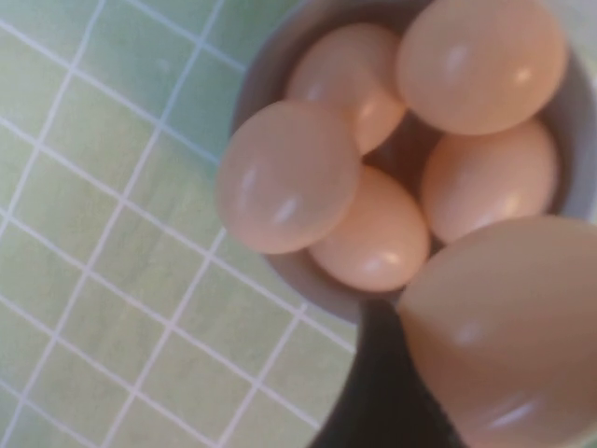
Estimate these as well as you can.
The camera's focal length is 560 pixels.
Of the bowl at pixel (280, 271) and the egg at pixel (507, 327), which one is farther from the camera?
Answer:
bowl
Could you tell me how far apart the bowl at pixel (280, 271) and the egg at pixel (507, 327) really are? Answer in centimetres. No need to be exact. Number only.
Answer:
11
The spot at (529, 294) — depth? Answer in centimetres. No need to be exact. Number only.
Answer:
10
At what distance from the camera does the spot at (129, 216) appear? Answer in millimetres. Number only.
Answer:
260
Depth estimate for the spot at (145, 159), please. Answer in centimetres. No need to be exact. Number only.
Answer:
25
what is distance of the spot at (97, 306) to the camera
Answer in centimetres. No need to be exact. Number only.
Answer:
27
